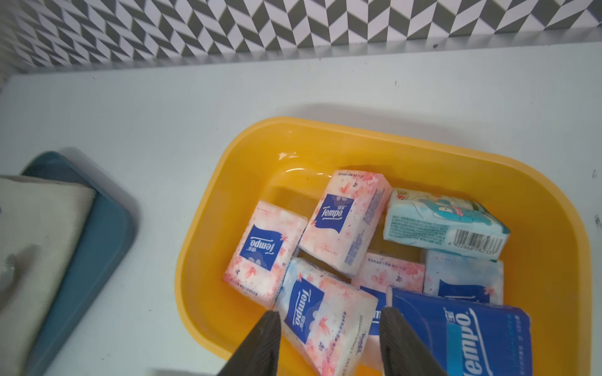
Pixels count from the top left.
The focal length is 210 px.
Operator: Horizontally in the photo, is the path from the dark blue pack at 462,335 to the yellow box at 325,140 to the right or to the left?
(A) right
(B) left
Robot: (B) left
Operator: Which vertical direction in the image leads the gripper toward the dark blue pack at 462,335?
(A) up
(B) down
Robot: (B) down
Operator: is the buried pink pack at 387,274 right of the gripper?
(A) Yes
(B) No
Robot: (A) Yes
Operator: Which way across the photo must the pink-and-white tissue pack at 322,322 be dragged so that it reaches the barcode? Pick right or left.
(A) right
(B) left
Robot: (A) right
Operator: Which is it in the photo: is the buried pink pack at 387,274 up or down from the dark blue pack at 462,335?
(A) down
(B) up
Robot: (B) up
